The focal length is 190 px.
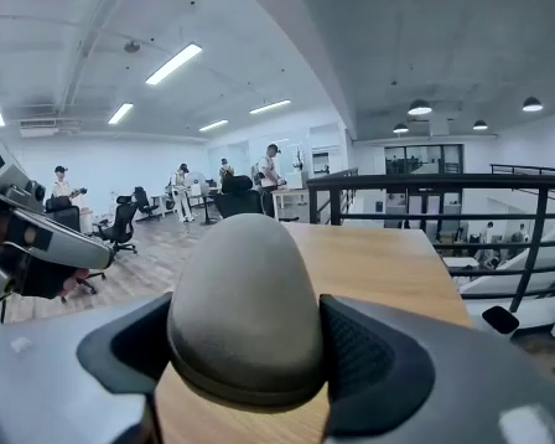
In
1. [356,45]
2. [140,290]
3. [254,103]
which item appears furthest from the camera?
[254,103]

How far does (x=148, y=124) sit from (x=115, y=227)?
400.7 centimetres

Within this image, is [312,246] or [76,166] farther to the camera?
[76,166]

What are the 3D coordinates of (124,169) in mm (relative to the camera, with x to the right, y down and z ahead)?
(-4558, -1519, 4342)

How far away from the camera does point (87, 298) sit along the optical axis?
139.0 centimetres

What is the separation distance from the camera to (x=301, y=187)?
2886mm

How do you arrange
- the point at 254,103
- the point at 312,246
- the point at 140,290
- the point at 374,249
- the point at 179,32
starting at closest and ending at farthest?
the point at 374,249 < the point at 312,246 < the point at 140,290 < the point at 179,32 < the point at 254,103

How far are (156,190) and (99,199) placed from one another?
1.855 metres

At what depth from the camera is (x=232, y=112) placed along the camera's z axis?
17.557 ft

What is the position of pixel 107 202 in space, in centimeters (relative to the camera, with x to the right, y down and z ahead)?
(-479.8, -44.5, 399.8)

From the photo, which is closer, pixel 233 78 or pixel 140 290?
pixel 140 290

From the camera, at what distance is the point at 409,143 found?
522.8 centimetres

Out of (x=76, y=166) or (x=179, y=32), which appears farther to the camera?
(x=76, y=166)

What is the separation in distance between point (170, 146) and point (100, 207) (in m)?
3.016

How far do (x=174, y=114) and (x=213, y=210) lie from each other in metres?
3.496

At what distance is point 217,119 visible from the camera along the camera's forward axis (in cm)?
546.1

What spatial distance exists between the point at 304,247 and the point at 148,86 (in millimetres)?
5084

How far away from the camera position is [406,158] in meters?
5.351

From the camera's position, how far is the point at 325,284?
0.554 m

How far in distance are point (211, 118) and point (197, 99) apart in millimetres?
1102

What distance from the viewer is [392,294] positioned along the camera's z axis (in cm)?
47.4

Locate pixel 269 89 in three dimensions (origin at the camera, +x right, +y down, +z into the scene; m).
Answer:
(-0.130, -3.816, 4.679)

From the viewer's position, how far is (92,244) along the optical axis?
0.127 meters
